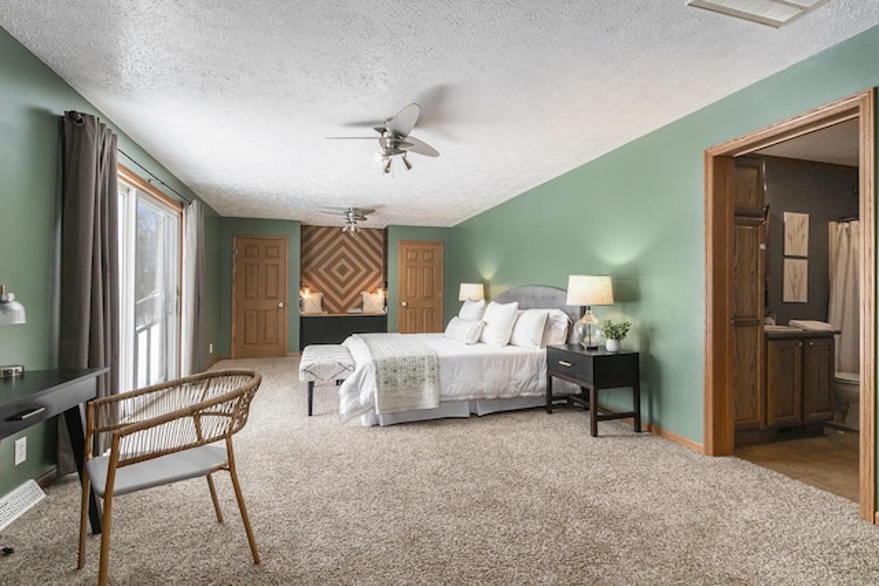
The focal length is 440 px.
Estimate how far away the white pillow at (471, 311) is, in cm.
593.4
